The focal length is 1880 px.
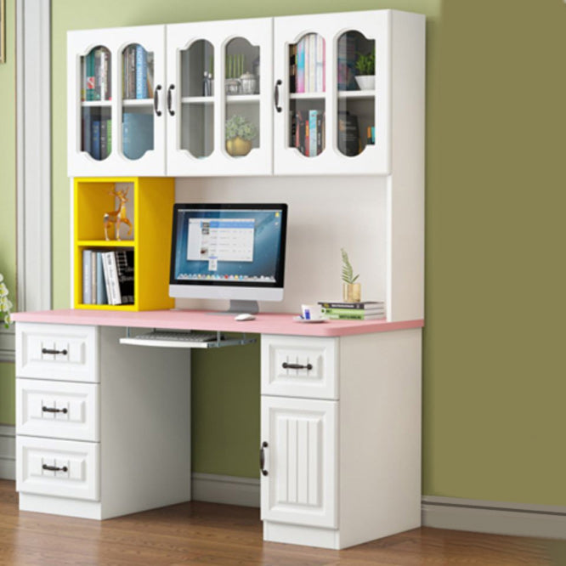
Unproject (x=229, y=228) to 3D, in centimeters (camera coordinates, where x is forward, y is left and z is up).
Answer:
(736, 21, 21)

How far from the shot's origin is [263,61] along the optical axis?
7.02 metres

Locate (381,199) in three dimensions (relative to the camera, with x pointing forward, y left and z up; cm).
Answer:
(717, -37, 32)

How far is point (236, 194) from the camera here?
768 cm

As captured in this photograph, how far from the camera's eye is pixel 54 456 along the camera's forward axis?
7.24 metres

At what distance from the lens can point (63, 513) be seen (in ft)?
23.9

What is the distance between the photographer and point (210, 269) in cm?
742

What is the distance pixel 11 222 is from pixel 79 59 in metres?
1.15

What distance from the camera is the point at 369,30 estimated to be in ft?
22.1

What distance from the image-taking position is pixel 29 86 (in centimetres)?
837

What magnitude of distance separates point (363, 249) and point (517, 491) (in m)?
1.10

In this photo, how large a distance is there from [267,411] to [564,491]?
1.14m

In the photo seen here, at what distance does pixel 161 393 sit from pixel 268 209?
0.94m

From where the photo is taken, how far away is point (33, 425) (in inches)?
288

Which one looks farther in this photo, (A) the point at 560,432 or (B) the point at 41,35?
(B) the point at 41,35

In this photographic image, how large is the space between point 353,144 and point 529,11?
0.80m

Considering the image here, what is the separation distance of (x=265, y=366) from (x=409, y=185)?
91cm

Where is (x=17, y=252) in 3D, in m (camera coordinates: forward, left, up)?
(8.46, 1.20, 0.14)

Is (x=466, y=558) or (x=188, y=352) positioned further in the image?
(x=188, y=352)

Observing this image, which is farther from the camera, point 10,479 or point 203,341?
point 10,479

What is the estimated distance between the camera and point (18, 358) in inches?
290
